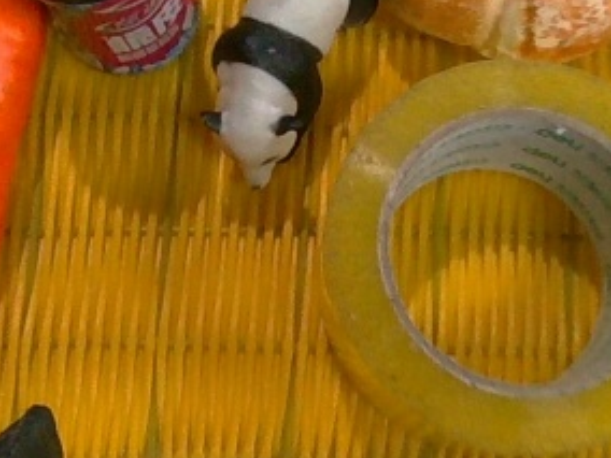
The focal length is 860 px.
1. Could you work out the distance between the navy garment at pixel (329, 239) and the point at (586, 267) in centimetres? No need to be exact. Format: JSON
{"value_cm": null}
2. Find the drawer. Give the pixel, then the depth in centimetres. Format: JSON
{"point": null, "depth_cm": null}
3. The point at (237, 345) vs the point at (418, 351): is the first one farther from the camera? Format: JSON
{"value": true}
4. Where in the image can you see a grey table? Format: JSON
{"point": null}
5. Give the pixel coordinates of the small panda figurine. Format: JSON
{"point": [276, 59]}
